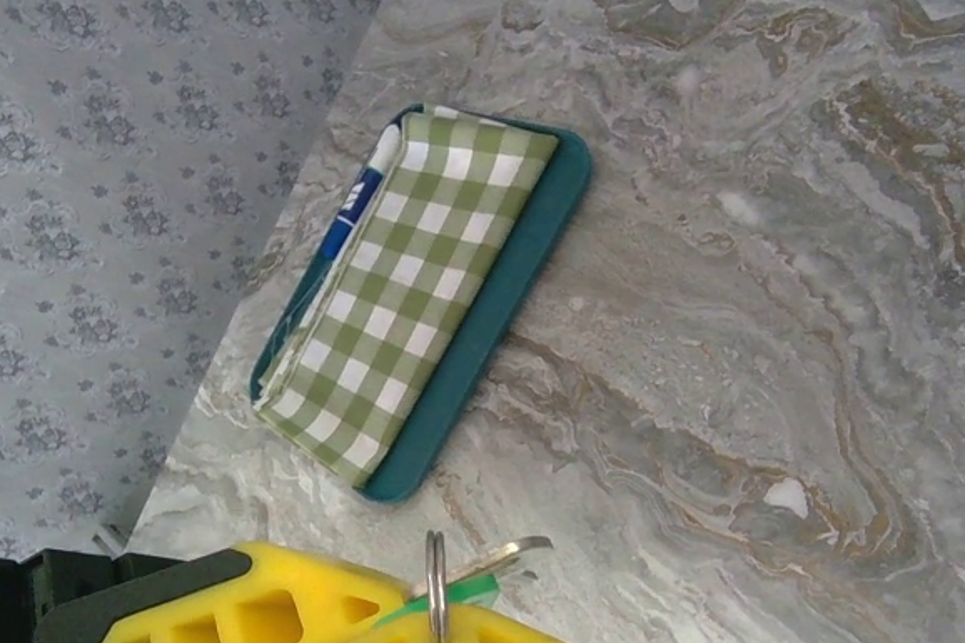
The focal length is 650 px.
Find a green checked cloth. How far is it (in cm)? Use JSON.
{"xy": [348, 378], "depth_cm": 53.4}
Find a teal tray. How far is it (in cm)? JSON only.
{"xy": [406, 463], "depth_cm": 47.9}
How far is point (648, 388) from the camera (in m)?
0.401
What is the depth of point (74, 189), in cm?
57.3
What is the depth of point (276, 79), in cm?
68.0
